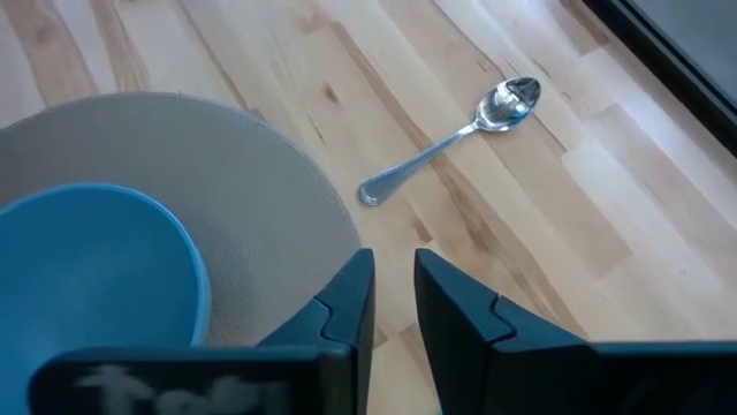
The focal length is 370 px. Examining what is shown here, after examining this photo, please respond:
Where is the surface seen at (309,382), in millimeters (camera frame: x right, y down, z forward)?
(-5, 16, 34)

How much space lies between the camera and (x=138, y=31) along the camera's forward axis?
0.346 m

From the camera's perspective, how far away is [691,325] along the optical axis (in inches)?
11.04

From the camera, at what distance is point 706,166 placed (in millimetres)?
323

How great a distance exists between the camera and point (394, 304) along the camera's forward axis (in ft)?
0.910

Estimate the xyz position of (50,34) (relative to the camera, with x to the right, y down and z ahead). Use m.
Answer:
(-0.290, -0.157, 0.341)

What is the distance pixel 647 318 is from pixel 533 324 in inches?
11.44

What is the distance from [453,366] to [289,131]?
0.895ft

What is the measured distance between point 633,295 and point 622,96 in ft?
0.598

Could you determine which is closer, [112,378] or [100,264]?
[112,378]

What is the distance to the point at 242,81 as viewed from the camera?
333mm

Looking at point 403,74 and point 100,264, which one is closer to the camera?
point 100,264

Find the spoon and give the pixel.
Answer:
(455, 137)

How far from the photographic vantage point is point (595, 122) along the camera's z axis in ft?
1.094

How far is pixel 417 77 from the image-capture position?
0.341 m

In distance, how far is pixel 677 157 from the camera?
32.5 centimetres

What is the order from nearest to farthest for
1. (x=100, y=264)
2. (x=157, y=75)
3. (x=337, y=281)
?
1. (x=337, y=281)
2. (x=100, y=264)
3. (x=157, y=75)

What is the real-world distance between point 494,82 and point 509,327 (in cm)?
32.4
